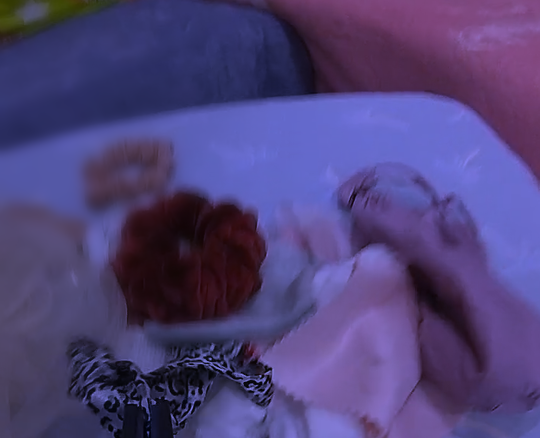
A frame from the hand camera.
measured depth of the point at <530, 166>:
40.1 cm
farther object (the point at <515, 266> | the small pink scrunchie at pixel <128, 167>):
The small pink scrunchie at pixel <128, 167>
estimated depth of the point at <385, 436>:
17.2 cm
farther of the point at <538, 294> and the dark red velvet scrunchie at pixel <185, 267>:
The point at <538, 294>
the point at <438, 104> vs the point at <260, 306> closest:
The point at <260, 306>
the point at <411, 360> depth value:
18.6 cm
